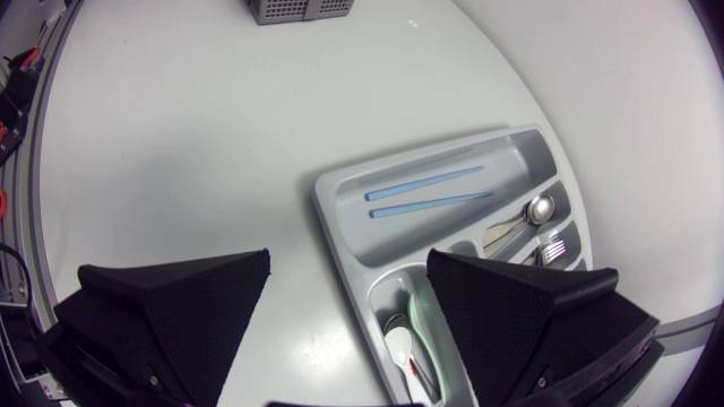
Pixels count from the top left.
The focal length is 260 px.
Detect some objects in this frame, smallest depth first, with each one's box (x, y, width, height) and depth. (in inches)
white spoon: [385, 327, 46, 80]; 7.7 in
metal spoon: [383, 313, 57, 89]; 7.8 in
gray cutlery tray: [313, 125, 279, 281]; 8.1 in
light green utensil: [407, 293, 40, 112]; 8.3 in
blue chopstick: [369, 192, 124, 26]; 9.4 in
blue chopstick: [365, 166, 118, 35]; 9.5 in
metal fork: [523, 235, 43, 32]; 11.6 in
metal spoon: [483, 193, 71, 60]; 11.9 in

